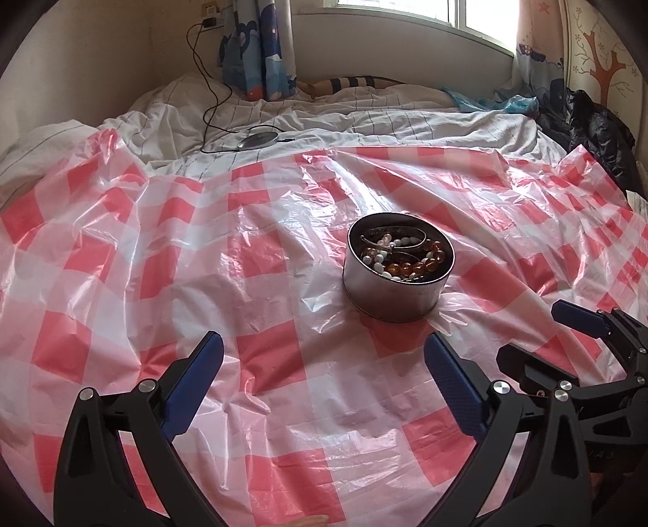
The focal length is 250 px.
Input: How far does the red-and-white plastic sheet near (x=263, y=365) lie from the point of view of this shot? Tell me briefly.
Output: It's about 18.4 cm away.
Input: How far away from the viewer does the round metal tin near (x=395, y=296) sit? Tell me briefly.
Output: That's 18.5 cm.
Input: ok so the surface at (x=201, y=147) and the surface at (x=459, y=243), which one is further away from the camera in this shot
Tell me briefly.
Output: The surface at (x=201, y=147), I'd say.
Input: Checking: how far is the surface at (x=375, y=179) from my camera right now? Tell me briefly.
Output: Around 35.5 cm.
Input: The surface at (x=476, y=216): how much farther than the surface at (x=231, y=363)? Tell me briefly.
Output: Around 10.2 cm, I think.
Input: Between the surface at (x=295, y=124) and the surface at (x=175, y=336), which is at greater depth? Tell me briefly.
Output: Looks like the surface at (x=295, y=124).
